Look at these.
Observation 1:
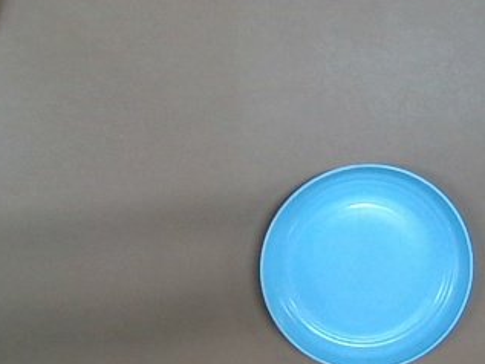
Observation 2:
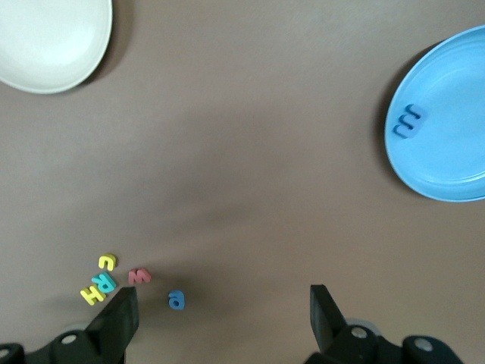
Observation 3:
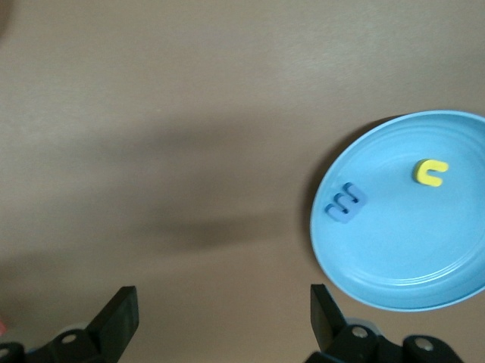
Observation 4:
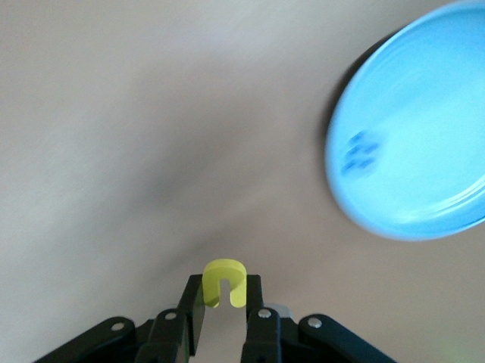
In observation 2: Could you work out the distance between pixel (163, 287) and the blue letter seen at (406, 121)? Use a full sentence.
The estimated distance from the blue letter seen at (406, 121) to pixel (163, 287) is 42.3 cm.
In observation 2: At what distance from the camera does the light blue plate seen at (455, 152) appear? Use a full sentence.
The distance between the lens and the light blue plate seen at (455, 152) is 36.1 cm.
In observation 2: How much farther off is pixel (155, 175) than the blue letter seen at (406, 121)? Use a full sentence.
The distance from the camera to pixel (155, 175) minus the distance to the blue letter seen at (406, 121) comes out to 6.2 cm.
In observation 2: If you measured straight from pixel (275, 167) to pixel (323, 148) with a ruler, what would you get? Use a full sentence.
As the crow flies, pixel (275, 167) to pixel (323, 148) is 6.7 cm.
